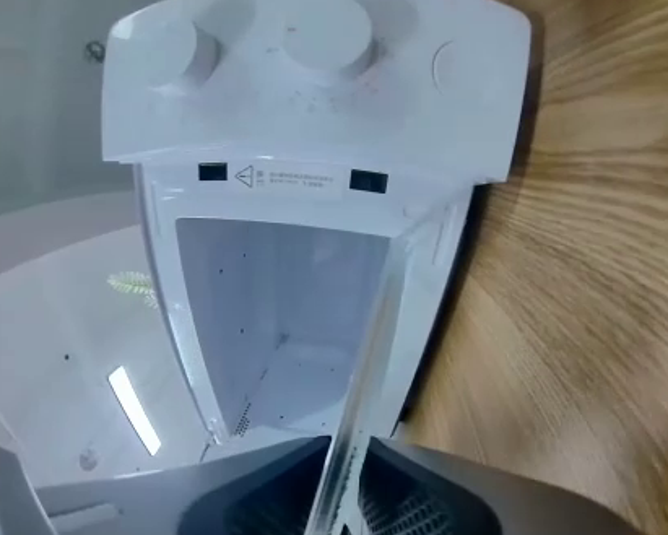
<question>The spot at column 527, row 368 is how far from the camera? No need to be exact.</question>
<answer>I'd say 83 millimeters.</answer>
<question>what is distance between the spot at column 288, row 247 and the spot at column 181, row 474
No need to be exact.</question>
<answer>About 386 millimeters.</answer>
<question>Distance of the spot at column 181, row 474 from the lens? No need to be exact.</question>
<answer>The camera is 53 millimeters from the spot at column 181, row 474.</answer>
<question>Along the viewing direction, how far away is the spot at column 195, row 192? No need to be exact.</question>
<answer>Roughly 163 millimeters from the viewpoint.</answer>
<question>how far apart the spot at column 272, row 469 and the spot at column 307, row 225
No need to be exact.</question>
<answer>I'd say 136 millimeters.</answer>
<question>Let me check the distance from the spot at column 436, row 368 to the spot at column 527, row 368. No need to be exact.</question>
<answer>About 115 millimeters, straight-line.</answer>
